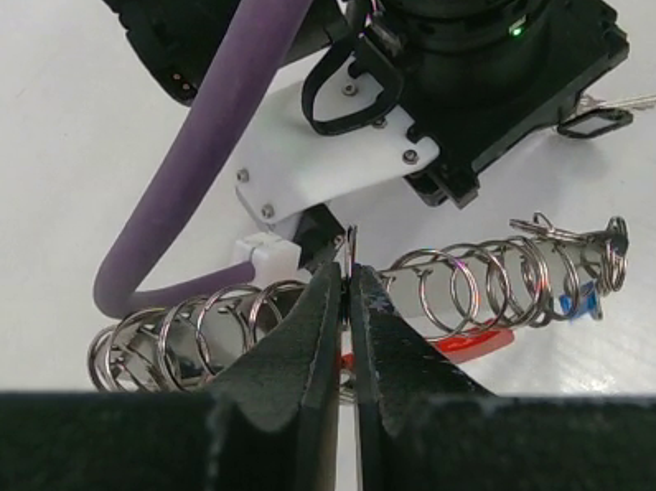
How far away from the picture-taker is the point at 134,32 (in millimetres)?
158

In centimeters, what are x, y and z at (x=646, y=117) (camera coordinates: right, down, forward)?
(16.6, -6.6, 32.4)

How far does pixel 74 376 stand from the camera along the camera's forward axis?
35.0 cm

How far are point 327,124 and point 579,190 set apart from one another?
15.9 cm

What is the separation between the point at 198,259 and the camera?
0.357m

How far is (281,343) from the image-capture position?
0.097 meters

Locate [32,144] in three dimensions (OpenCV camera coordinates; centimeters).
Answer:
(-18.9, -6.5, 41.6)

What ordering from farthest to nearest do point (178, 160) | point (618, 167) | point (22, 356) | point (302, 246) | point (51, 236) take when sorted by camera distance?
point (51, 236) → point (22, 356) → point (618, 167) → point (302, 246) → point (178, 160)

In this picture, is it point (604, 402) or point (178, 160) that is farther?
point (178, 160)

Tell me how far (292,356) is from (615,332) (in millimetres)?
243

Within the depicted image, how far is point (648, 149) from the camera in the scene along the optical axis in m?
0.318

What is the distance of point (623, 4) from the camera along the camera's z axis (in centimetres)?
35.0

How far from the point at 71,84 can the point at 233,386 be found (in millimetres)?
400

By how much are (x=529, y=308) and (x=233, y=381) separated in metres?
0.119

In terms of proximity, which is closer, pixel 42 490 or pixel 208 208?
pixel 42 490

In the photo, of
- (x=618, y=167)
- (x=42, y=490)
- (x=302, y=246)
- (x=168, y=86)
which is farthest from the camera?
(x=618, y=167)

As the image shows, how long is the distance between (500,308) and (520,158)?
17.6 cm

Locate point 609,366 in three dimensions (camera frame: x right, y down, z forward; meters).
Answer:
(0.126, 0.054, 0.287)

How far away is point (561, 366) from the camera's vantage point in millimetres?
292

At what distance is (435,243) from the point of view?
327 millimetres

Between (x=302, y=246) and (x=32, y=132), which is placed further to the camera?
(x=32, y=132)

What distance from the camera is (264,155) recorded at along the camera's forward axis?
230 mm

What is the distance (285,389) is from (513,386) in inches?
9.33
